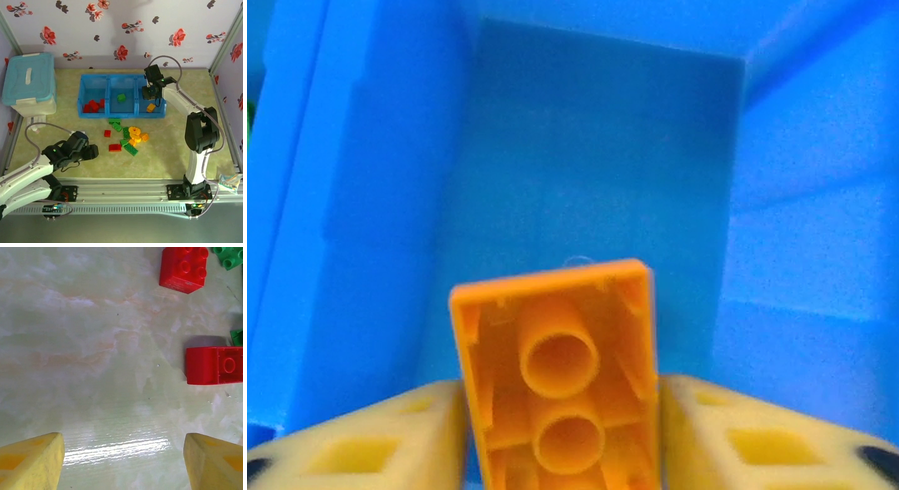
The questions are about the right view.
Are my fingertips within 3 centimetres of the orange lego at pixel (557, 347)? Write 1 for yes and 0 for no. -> 1
